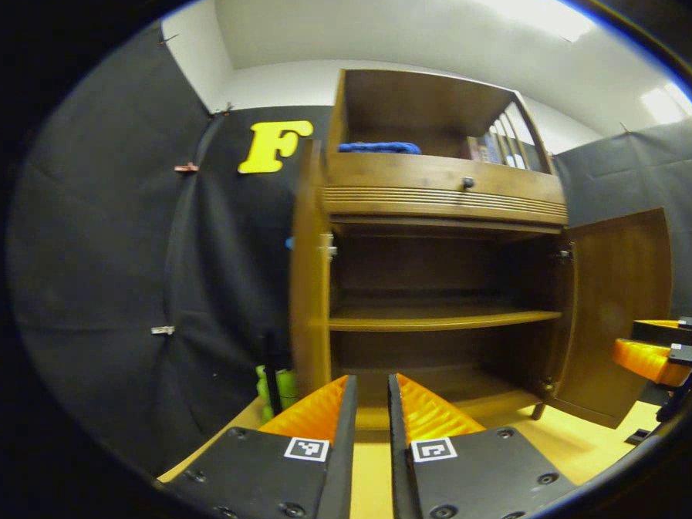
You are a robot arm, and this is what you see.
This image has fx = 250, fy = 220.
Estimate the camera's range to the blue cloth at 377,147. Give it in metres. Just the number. 0.508
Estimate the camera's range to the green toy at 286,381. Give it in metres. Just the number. 0.502
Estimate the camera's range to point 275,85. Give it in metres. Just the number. 1.103
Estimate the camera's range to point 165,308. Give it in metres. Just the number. 0.763
